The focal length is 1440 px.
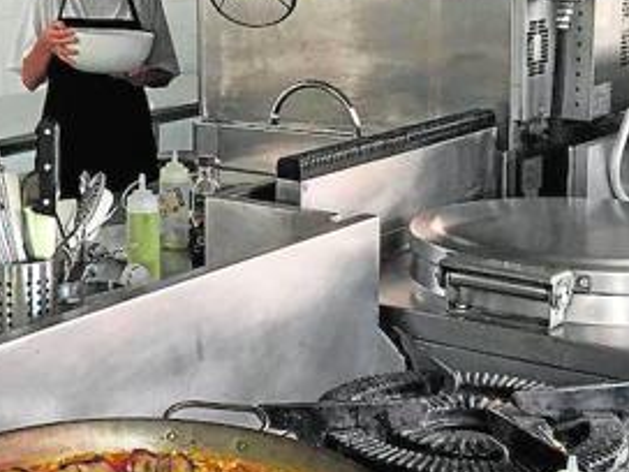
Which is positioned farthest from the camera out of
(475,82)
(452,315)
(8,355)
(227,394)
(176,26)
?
(176,26)

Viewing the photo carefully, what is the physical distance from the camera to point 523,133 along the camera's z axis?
3.62 metres

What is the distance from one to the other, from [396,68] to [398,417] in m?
1.88

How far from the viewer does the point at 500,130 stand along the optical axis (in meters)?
3.64

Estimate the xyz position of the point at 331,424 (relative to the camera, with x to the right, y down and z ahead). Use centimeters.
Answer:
(2, 27, 204)

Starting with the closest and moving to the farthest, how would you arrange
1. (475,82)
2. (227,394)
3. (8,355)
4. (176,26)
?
1. (8,355)
2. (227,394)
3. (475,82)
4. (176,26)

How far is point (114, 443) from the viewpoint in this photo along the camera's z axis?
1.83m

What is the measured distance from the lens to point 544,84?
368 centimetres

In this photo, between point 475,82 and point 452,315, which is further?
point 475,82

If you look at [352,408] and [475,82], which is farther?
[475,82]

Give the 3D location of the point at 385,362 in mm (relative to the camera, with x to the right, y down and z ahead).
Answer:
(132, 236, 2724)

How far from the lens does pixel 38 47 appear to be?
4560mm

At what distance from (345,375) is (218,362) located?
412 millimetres

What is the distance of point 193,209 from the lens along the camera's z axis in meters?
3.05

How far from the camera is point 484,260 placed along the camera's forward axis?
272 cm

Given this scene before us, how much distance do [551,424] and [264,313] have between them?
0.50 metres

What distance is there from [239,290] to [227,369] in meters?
0.12

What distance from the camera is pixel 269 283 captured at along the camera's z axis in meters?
2.34

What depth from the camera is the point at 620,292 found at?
2.65m

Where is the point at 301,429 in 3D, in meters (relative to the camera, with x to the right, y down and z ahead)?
(-0.02, 0.27, 2.03)

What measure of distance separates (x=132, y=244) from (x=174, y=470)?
1.06 m

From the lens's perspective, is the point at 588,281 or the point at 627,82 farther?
the point at 627,82

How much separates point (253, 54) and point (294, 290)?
5.78 ft
